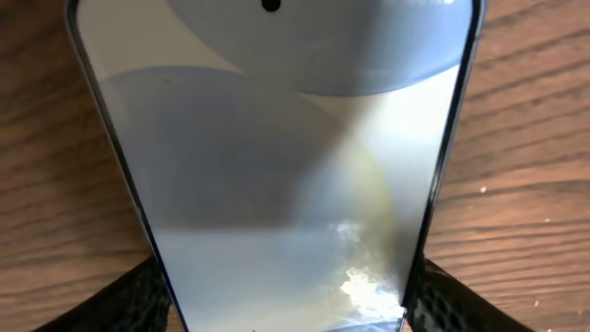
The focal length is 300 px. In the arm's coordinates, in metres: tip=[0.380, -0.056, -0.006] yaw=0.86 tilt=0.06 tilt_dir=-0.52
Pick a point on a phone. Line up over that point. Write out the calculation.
Phone: at (276, 138)
Where the gripper would land: (292, 272)
Gap right in the image ≈ -0.003 m
Gap up in the image ≈ 0.048 m
Image right, in the arm's axes = (cos(yaw), sin(yaw)) = (cos(0.86), sin(0.86)) = (0.652, 0.758)
Image up, in the arm's axes = (-sin(yaw), cos(yaw)) = (-0.758, 0.652)
Move = gap right * image right + gap up * image up = -0.003 * (0.652, 0.758) + 0.048 * (-0.758, 0.652) = (-0.038, 0.029) m
Goal = tip + move = (0.380, -0.056) + (-0.038, 0.029) = (0.342, -0.027) m
Length of the move = sqrt((-0.038)^2 + 0.029^2) = 0.048 m
Lined up to begin with (within 0.02 m)? 0.048 >= 0.02, so no
